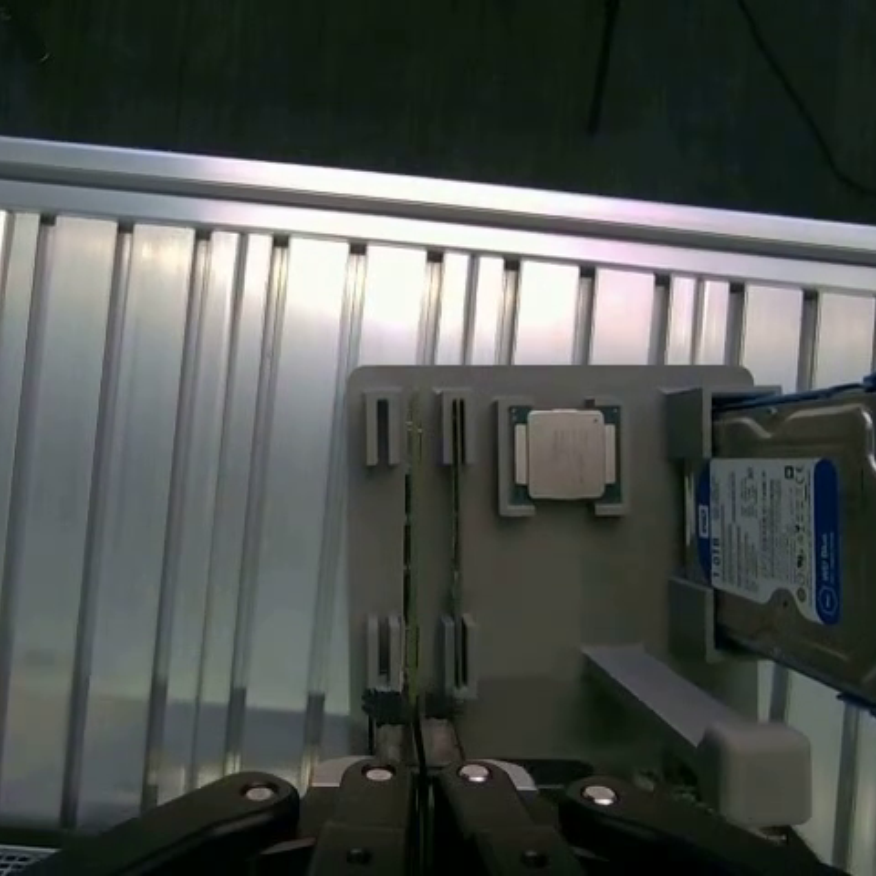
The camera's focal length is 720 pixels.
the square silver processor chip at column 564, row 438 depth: 348 millimetres
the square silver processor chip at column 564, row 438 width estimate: 39 millimetres
